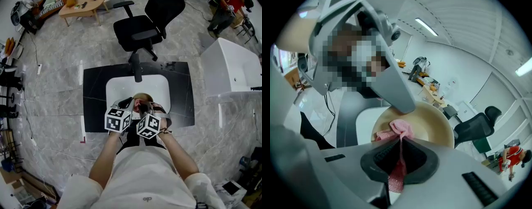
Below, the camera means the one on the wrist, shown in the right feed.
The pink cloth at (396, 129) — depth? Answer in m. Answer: 0.101m
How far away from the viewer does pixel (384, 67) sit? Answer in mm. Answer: 64mm
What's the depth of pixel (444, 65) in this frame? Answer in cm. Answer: 245.7cm
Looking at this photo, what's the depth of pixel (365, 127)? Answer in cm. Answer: 25.0cm
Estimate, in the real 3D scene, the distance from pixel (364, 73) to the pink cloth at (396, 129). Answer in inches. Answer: 3.7in
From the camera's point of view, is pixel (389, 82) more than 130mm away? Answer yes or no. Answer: no
